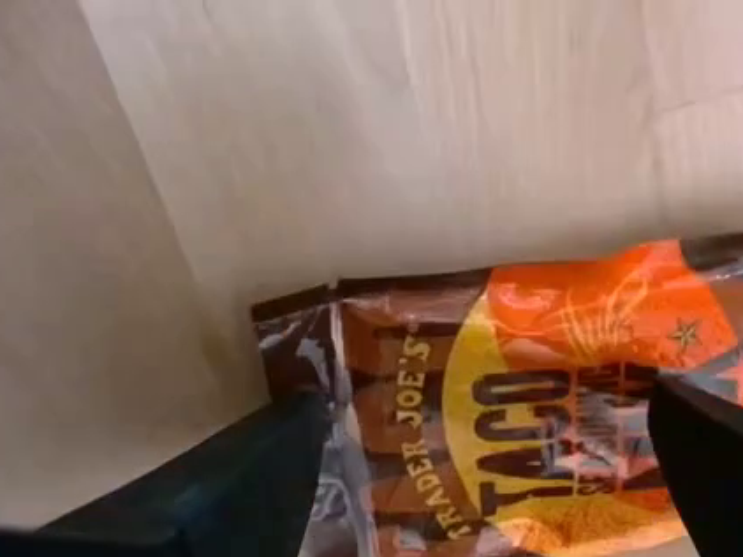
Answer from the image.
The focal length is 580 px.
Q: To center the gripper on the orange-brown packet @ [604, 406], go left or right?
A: Right.
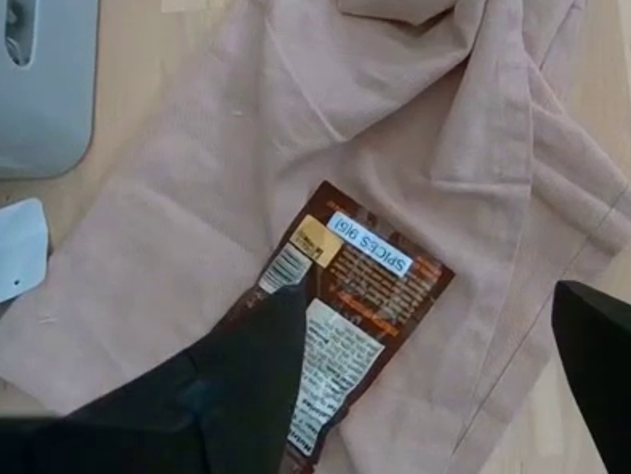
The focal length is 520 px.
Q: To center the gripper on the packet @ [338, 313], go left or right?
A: Left.
